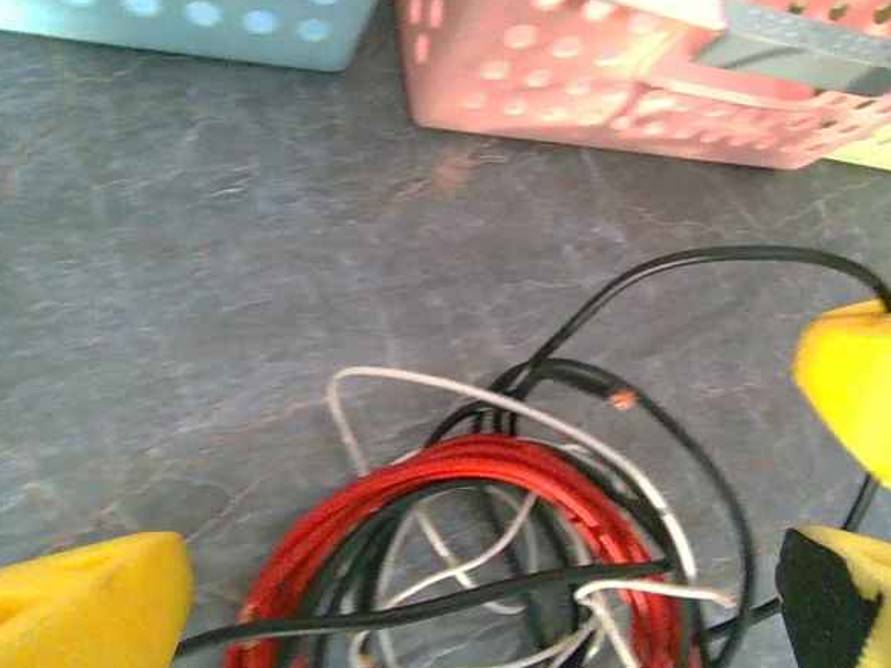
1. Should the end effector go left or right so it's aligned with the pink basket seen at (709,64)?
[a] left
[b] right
b
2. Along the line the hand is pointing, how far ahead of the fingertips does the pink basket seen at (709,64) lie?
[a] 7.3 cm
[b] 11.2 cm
b
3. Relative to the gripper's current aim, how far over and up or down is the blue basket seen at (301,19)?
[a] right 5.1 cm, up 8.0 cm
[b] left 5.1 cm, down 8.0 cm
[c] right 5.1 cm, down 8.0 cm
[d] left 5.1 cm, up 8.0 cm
d
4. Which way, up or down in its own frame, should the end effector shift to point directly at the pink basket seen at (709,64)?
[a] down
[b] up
b
